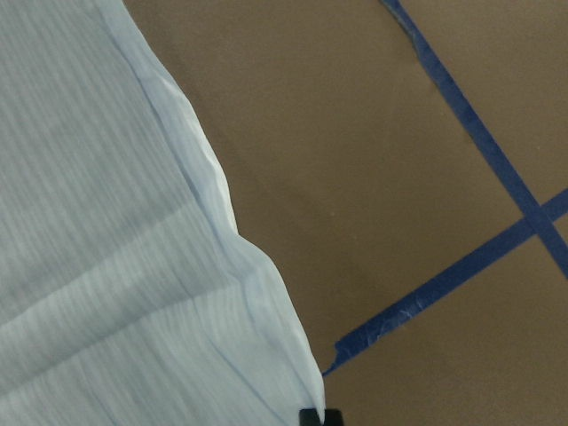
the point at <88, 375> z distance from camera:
0.181m
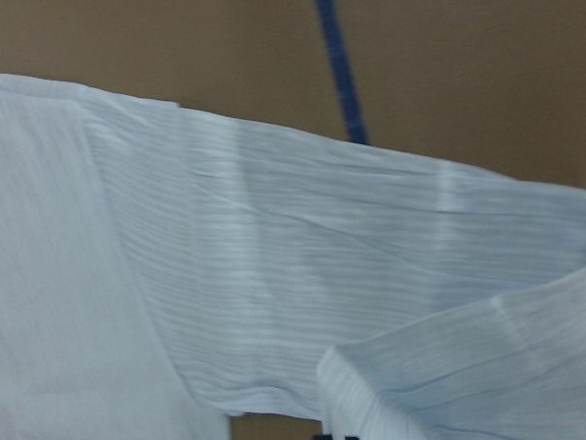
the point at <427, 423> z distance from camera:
0.234m
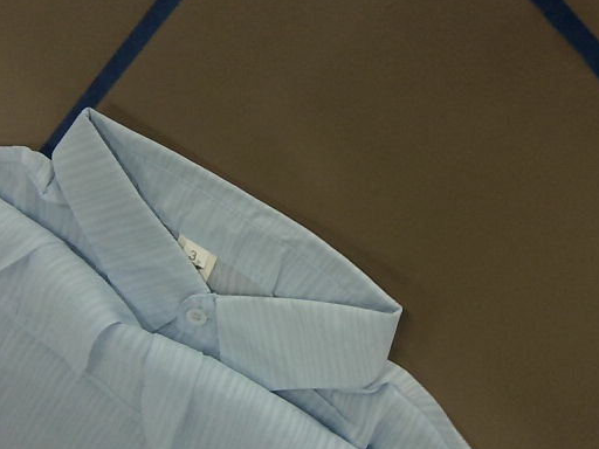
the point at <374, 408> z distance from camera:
0.289m
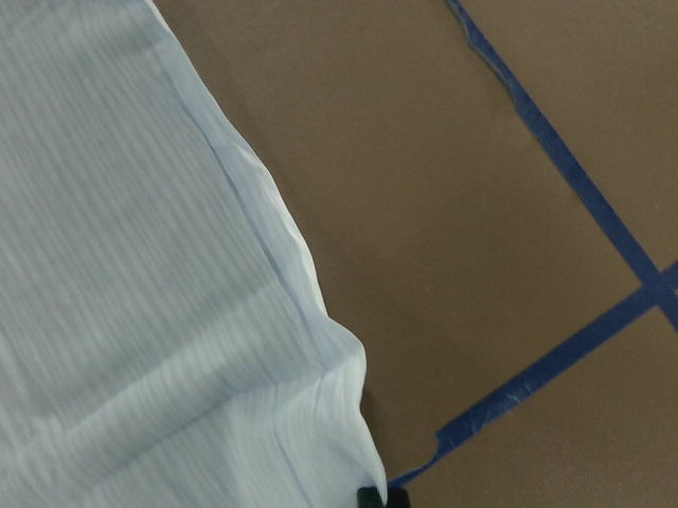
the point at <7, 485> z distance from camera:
0.201m
